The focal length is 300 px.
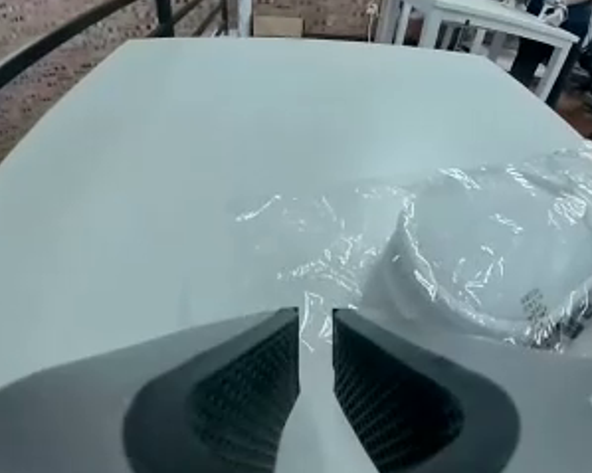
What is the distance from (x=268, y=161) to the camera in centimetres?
21.8

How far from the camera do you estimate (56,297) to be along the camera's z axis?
14.4cm

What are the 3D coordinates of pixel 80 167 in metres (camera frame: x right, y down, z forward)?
(-0.166, -0.046, 0.200)

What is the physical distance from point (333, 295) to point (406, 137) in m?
0.169

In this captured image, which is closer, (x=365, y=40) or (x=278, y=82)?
(x=278, y=82)

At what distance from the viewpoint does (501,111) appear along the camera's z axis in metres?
0.288

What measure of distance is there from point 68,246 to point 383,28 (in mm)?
1808

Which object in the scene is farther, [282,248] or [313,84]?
[313,84]

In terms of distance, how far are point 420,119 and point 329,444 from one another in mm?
274

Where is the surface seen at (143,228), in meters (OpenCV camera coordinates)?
(-0.093, -0.002, 0.176)

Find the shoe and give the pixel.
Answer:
(515, 240)

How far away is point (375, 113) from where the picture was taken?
26.9 centimetres

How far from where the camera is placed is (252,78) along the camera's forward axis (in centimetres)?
29.9

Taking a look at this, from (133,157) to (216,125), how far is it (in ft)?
0.242

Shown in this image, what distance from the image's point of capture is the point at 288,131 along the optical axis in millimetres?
242

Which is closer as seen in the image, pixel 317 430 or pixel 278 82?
pixel 317 430

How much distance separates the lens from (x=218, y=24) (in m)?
2.061

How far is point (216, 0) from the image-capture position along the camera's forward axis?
2.037 m
